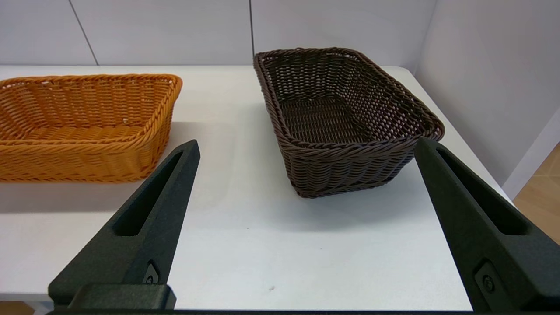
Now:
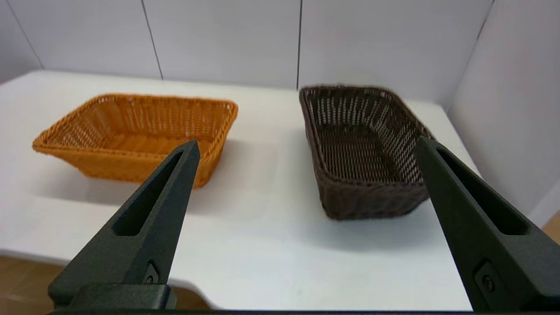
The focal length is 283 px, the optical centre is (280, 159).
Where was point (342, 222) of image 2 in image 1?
[315, 198]
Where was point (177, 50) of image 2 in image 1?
[109, 27]
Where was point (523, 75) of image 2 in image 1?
[493, 19]
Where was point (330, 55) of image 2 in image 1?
[285, 21]
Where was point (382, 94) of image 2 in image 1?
[346, 55]
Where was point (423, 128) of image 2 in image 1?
[396, 84]
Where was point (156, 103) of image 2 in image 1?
[81, 85]
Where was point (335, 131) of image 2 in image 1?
[299, 102]
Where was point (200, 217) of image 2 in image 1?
hidden
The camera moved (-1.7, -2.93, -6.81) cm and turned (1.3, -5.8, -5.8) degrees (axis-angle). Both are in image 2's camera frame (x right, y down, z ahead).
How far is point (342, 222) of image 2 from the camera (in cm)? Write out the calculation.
Match in image 1: (315, 198)
Lens distortion: small
Corrected for the turn = (315, 198) rotated by (-1.3, 5.8, 5.8) degrees = (340, 210)
Disparity in y = 210 - 222 = -12 px
Pixels from centre = 210 - 159 = 51 px
Depth = (focal length * move down - pixels from centre * move ahead) / disparity = (283 * (-2.93) - 51 * (-6.81)) / (-12) = (-829.19 - (-347.31)) / (-12) = -481.88 / (-12) = 40.2 cm
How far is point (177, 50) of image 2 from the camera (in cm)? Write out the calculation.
Match in image 1: (109, 27)
Lens distortion: small
Corrected for the turn = (109, 27) rotated by (-1.3, 5.8, 5.8) degrees = (160, 27)
Disparity in y = 27 - 50 = -23 px
Pixels from centre = 27 - 159 = -132 px
Depth = (focal length * move down - pixels from centre * move ahead) / disparity = (283 * (-2.93) - (-132) * (-6.81)) / (-23) = (-829.19 - 898.92) / (-23) = -1728.11 / (-23) = 75.1 cm
